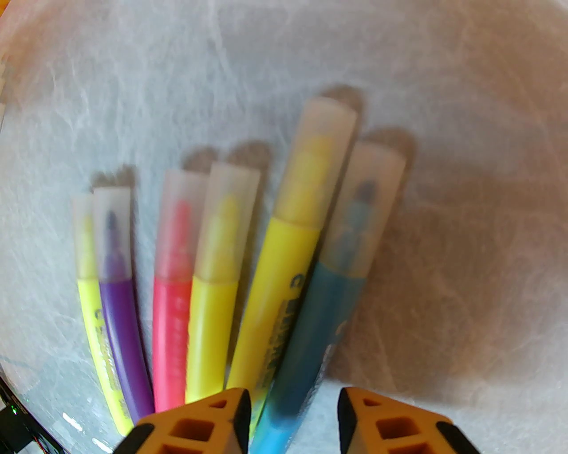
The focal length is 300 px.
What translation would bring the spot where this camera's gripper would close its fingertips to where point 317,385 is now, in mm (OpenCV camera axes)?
(8, -2, 1)

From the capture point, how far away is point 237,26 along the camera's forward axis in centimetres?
8.4

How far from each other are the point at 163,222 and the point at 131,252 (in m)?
0.02

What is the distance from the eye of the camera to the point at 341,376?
0.10 m

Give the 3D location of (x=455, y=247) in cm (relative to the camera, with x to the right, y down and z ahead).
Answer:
(5.3, 0.1, 8.3)

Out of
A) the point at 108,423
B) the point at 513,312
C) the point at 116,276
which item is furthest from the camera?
the point at 108,423

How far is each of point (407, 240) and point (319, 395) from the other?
0.214 ft

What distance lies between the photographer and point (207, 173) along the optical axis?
0.314 feet

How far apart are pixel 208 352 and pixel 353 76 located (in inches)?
4.03

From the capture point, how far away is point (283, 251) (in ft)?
0.28

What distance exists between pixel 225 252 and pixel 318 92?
5.8 centimetres

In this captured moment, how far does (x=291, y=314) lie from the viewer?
8.9 centimetres

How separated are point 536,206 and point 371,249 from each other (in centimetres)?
6.5

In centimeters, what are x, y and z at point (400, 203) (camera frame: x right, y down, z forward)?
(3.4, -1.2, 8.5)

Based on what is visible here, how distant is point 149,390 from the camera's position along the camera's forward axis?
0.377 ft

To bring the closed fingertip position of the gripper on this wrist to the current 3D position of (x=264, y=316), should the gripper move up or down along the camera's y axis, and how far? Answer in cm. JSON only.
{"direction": "up", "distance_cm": 2.7}

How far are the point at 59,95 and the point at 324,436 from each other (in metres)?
0.21

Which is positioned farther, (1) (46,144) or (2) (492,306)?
(1) (46,144)

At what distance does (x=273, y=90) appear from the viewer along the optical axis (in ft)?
0.28

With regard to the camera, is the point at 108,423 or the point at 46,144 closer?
the point at 46,144

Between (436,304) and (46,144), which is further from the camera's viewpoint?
(46,144)

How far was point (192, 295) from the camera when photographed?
9.3cm

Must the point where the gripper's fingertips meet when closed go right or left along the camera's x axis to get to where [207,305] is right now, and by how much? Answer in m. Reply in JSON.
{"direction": "left", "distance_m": 0.027}

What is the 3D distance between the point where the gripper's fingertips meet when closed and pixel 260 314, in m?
0.03

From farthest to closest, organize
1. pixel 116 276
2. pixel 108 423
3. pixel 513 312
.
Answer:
1. pixel 108 423
2. pixel 116 276
3. pixel 513 312

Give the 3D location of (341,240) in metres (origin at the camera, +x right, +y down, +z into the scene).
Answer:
(0.015, -0.001, 0.083)

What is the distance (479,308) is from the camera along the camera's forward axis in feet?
0.28
